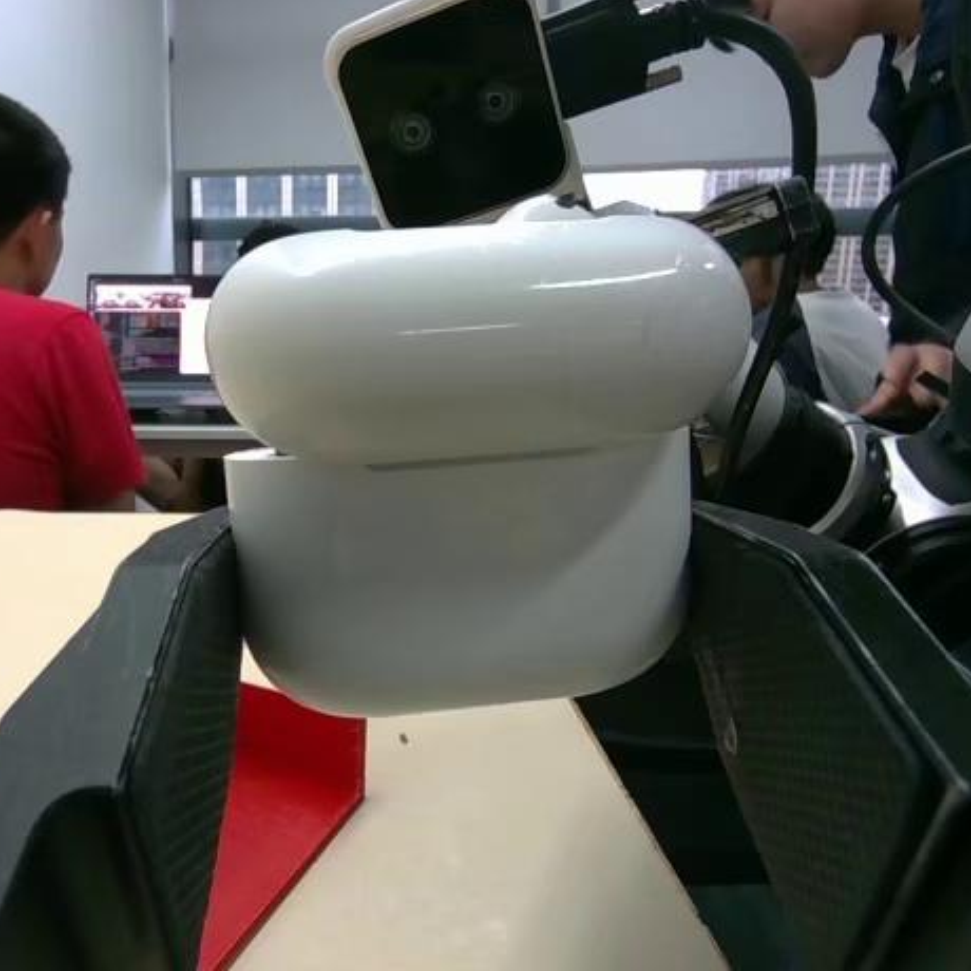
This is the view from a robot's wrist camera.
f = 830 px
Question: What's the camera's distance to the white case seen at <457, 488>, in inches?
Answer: 3.3

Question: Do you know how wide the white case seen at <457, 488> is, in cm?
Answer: 4.9

